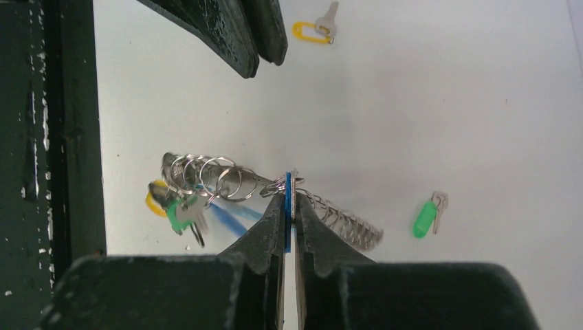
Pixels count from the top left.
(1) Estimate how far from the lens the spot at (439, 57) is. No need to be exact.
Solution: around 40 cm
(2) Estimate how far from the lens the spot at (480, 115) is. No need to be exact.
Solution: around 41 cm
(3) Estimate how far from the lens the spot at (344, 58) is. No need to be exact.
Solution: around 36 cm
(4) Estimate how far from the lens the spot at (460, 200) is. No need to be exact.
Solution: around 38 cm
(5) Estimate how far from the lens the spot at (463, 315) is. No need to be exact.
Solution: around 3 cm
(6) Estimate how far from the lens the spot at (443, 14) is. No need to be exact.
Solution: around 42 cm
